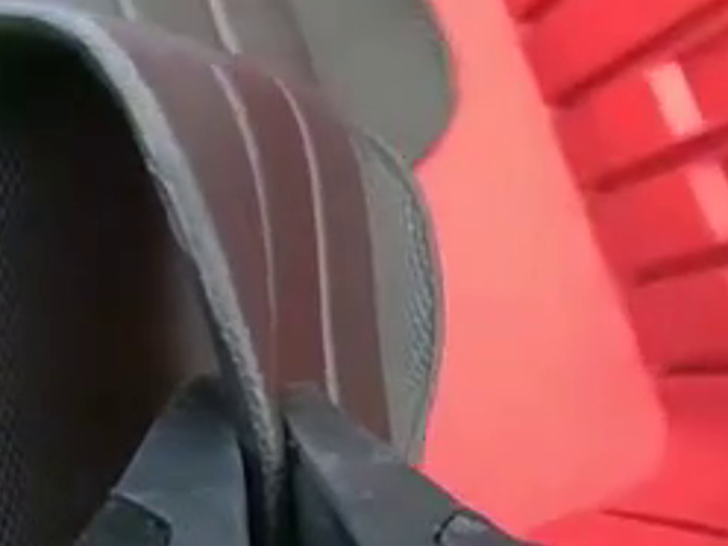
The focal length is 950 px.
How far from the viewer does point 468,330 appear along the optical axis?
332 mm

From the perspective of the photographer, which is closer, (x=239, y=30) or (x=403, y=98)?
(x=239, y=30)

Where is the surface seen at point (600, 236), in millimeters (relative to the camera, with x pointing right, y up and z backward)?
(80, 13, -356)

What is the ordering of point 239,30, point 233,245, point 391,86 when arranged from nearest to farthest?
point 233,245, point 239,30, point 391,86

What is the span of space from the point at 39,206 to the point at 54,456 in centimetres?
3.9

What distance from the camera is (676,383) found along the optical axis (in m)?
0.344

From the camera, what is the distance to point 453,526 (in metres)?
0.074

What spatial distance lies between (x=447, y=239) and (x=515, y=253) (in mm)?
25

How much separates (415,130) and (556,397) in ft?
0.392

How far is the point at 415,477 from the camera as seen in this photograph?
0.272 feet

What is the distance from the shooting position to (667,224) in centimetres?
32.7

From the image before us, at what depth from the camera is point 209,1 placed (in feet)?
0.681

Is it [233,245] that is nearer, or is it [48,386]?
[233,245]

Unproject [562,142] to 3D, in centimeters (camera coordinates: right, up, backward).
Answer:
(6.8, 4.7, -35.9)

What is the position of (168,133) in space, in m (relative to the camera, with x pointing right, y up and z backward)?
(-0.020, 0.014, -0.095)

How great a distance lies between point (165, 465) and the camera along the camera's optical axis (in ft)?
0.266

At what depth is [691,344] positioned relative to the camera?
332 mm

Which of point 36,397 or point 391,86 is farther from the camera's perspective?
point 391,86

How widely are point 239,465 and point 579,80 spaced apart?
285 millimetres

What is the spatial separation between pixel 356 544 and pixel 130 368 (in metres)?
0.087

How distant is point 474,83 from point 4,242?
0.243m

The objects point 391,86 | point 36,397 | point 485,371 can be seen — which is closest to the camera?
point 36,397

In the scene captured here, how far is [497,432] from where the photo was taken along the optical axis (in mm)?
328
